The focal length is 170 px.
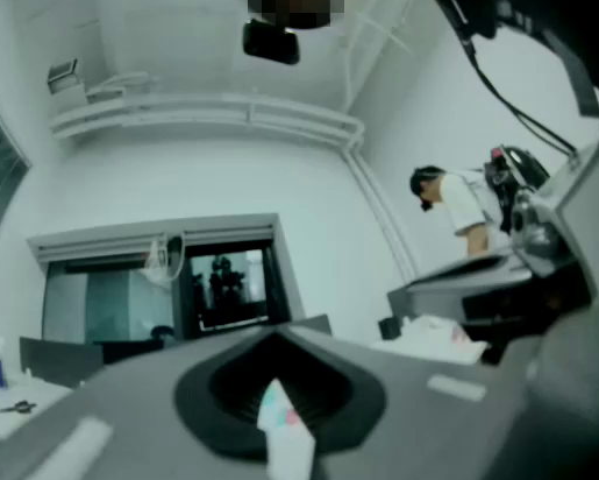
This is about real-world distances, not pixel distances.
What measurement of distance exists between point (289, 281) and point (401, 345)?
2.594ft

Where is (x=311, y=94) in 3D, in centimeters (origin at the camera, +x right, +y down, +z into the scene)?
(21.6, -196.6, 202.1)

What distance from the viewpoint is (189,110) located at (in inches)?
45.68

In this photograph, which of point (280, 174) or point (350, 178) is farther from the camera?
point (350, 178)

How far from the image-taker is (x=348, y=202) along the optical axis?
1.752 meters

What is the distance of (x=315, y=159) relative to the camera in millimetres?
1933

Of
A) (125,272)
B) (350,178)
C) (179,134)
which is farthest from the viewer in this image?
(350,178)

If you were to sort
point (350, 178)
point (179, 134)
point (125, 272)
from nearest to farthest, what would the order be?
1. point (125, 272)
2. point (179, 134)
3. point (350, 178)

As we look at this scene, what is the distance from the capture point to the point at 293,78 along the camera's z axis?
175.9 cm

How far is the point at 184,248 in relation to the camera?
1118 millimetres

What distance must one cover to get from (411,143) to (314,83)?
4.709 feet

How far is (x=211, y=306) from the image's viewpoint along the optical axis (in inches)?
47.48

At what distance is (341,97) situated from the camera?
2153 mm

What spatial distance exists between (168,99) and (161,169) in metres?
0.632

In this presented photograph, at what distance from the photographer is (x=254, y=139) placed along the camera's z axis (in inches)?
67.80

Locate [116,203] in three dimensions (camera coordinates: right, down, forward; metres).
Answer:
(-1.280, -0.273, 0.843)

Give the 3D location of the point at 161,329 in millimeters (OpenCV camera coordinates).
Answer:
(-961, 642, 932)

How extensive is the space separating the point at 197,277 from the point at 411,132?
2513 mm

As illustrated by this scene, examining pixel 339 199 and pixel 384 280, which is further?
pixel 339 199

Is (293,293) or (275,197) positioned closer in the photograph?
(293,293)

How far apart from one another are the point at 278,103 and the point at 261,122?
262mm

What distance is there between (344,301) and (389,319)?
13.96 inches

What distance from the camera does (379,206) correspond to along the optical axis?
1814mm
